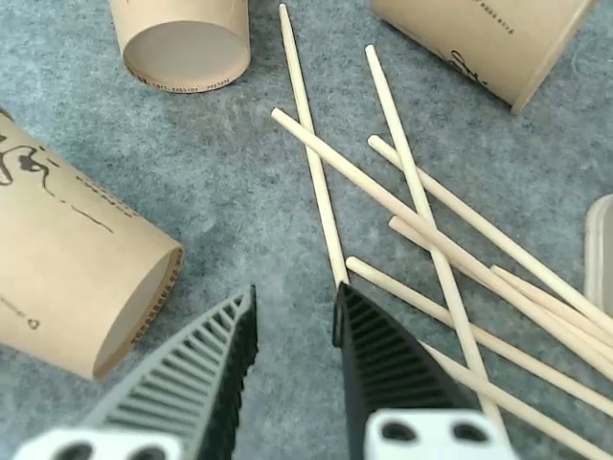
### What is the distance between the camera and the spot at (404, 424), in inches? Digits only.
3.0

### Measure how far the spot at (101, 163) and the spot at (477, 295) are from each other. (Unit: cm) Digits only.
17.4

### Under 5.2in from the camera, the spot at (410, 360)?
yes

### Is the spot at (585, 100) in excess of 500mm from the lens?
no

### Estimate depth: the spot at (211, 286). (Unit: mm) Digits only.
180

